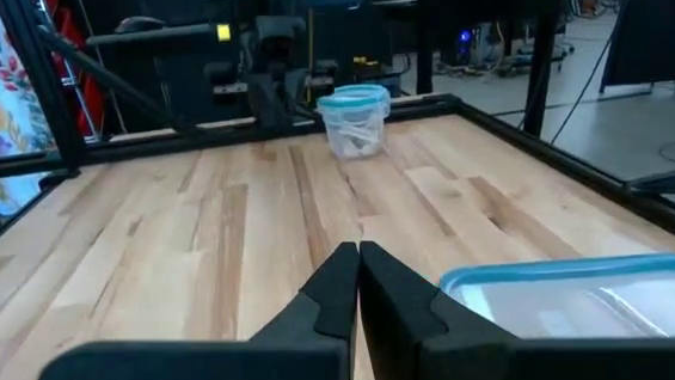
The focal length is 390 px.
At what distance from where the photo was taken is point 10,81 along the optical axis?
2037 mm

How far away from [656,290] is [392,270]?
0.313 metres

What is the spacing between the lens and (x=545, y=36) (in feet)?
4.484

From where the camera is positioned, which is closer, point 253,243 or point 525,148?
point 253,243

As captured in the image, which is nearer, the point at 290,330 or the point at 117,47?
the point at 290,330

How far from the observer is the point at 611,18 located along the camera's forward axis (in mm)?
3848

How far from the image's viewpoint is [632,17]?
8.167 ft

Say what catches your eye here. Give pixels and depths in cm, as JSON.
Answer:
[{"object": "blue-rimmed container", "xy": [564, 274], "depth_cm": 31.3}]

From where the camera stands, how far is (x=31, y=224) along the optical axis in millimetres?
497

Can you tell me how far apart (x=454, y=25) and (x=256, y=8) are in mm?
878

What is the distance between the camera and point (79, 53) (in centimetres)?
62.4

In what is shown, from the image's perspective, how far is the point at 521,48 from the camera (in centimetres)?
356.3

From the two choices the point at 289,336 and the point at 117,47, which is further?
the point at 117,47

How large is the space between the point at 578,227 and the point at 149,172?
0.600 metres

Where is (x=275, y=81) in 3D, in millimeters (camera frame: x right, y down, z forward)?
(-83, -143, 512)

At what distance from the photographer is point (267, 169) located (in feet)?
1.943

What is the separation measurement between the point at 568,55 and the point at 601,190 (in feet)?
12.901

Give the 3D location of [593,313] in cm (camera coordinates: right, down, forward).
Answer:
(18.1, 8.8, 27.8)
